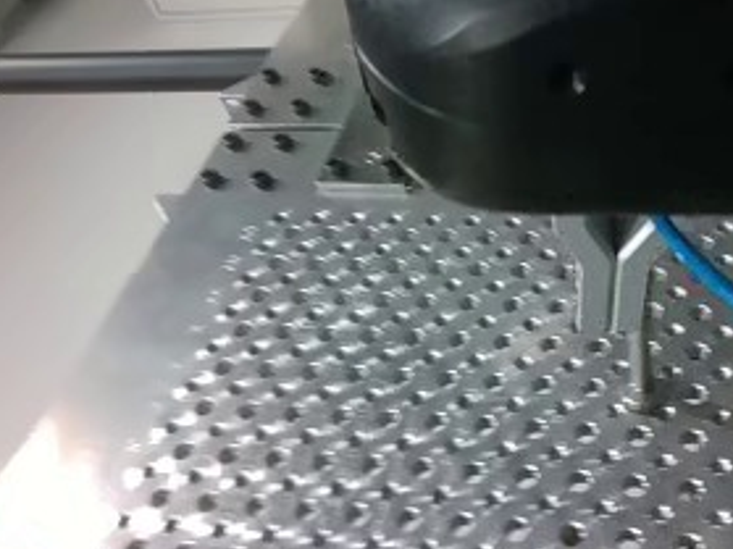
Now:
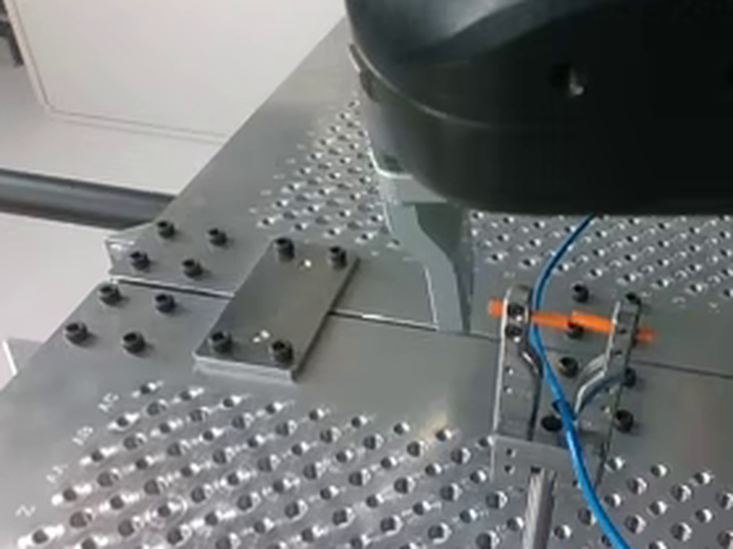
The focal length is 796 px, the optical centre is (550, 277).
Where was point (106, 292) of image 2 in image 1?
[229, 140]
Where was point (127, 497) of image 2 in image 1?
[277, 308]
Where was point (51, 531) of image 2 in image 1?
[219, 343]
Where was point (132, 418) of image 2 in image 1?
[271, 244]
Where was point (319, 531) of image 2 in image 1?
[449, 317]
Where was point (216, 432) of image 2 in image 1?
[347, 245]
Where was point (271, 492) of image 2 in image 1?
[403, 289]
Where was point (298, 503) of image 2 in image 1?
[427, 295]
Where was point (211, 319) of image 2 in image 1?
[325, 149]
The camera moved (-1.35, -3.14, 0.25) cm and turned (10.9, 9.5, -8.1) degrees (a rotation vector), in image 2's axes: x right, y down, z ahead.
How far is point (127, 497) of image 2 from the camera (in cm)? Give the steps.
Match in image 1: (277, 308)
Lens distortion: small
Corrected for the turn = (277, 308) rotated by (-10.9, -9.5, 8.1) degrees = (98, 418)
Disparity in y = 418 - 497 = -79 px
Pixels from centre = 418 - 277 = 141 px
Depth = (focal length × move down - pixels from centre × move ahead) / disparity = (796 × (-3.14) - 141 × 0.25) / (-79) = (-2499.44 - 35.25) / (-79) = -2534.69 / (-79) = 32.1 cm
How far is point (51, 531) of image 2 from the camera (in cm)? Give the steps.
Match in image 1: (219, 343)
Lens distortion: small
Corrected for the turn = (219, 343) rotated by (-10.9, -9.5, 8.1) degrees = (19, 449)
Disparity in y = 449 - 531 = -82 px
Pixels from centre = 449 - 277 = 172 px
Depth = (focal length × move down - pixels from centre × move ahead) / disparity = (796 × (-3.14) - 172 × 0.25) / (-82) = (-2499.44 - 43) / (-82) = -2542.44 / (-82) = 31.0 cm
